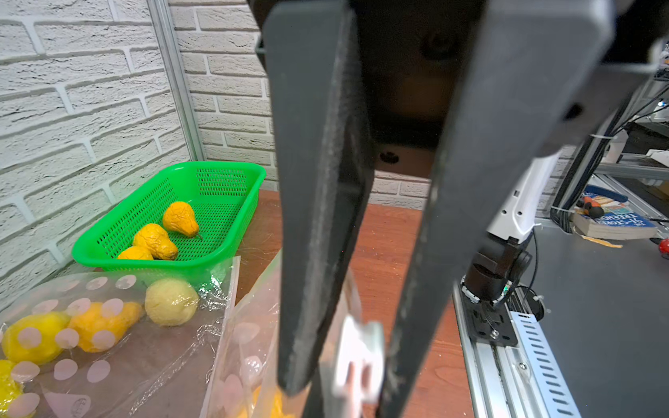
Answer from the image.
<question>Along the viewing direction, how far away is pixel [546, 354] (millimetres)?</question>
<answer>404 millimetres</answer>
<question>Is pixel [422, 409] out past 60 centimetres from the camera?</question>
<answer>no</answer>
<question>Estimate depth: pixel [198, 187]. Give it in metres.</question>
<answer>0.754 metres</answer>
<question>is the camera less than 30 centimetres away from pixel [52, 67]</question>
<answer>no</answer>
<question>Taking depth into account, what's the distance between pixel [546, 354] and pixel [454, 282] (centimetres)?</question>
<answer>50.2 centimetres</answer>
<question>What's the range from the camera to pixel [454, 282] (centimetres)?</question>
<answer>5.2 centimetres</answer>
